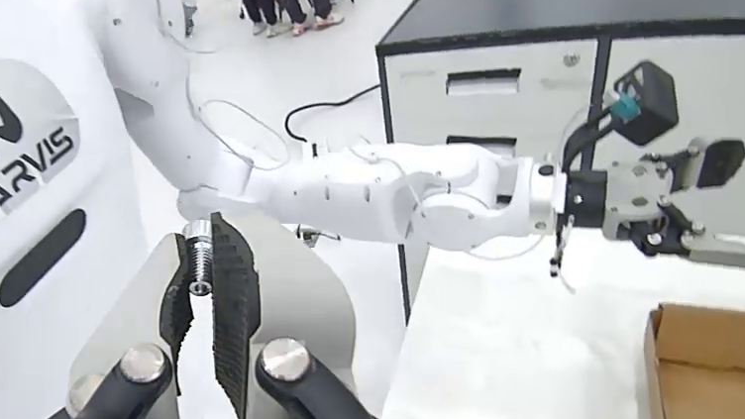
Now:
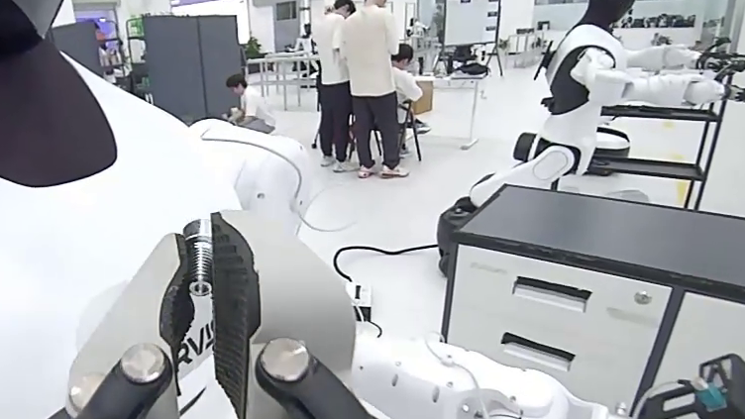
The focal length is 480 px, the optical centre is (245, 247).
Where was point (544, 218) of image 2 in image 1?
[464, 7]
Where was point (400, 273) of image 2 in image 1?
[351, 120]
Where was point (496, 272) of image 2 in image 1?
[427, 76]
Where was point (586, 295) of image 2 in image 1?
[517, 73]
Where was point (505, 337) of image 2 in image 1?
[448, 140]
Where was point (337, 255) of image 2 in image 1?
[287, 120]
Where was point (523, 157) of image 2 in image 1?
out of view
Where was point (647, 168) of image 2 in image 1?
out of view
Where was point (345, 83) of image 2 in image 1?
out of view
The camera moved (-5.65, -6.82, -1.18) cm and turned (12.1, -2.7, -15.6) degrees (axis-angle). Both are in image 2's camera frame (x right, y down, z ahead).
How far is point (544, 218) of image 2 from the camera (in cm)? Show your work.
In image 1: (464, 7)
Lens distortion: too large to triangulate
Estimated depth ≈ 91.8 cm
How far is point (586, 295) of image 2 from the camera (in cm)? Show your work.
In image 1: (517, 73)
Lens distortion: too large to triangulate
Estimated depth ≈ 77.9 cm
